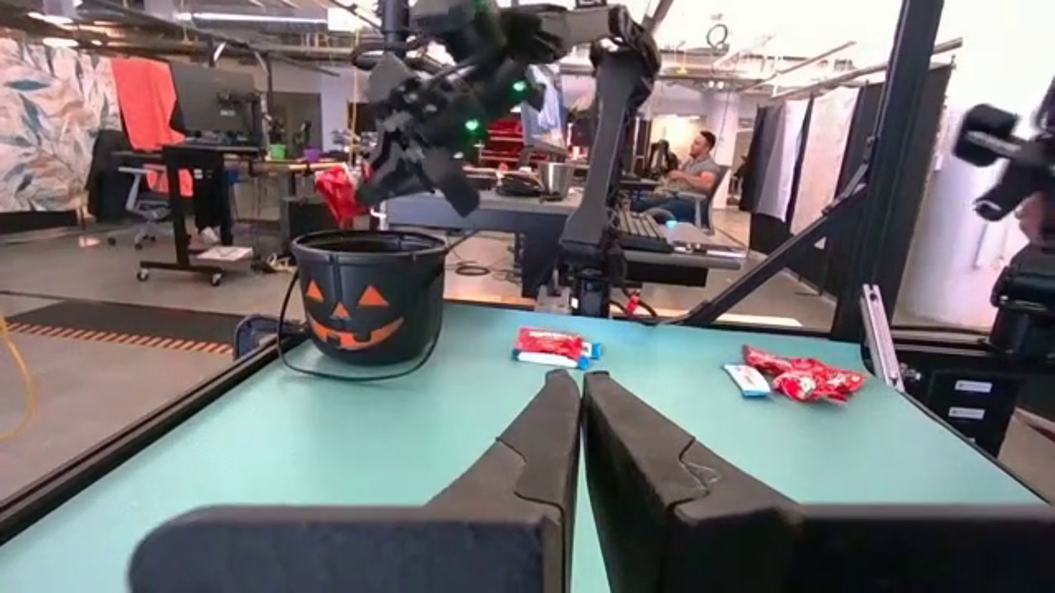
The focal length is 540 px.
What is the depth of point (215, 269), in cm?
394.9
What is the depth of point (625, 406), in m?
0.087
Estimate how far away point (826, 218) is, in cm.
70.5
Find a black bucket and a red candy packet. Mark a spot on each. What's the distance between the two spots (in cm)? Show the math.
Black bucket: at (371, 270), depth ≈ 55.0 cm
Red candy packet: at (811, 381), depth ≈ 60.5 cm
Gap in the image plane ≈ 50.0 cm
Depth gap = 60.5 - 55.0 = 5.5 cm
Straight-line distance = √(gap in the image plane² + depth gap²) = √(50.0² + 5.5²) = 50.3 cm
